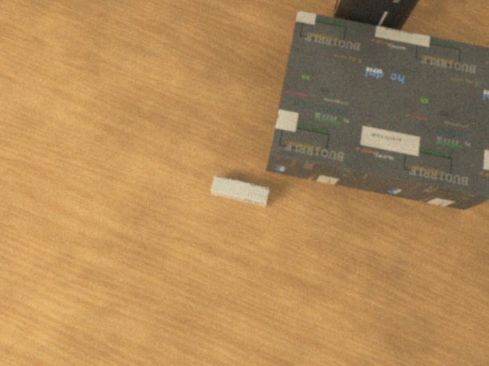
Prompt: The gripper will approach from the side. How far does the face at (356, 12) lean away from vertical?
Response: 0°.

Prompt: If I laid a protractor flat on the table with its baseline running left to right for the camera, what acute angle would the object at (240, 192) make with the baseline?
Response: 13°.

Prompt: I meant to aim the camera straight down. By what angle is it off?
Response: 14°.

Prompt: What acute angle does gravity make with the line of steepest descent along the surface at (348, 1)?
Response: 0°.

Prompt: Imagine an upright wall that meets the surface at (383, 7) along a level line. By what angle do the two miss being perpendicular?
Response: 90°.

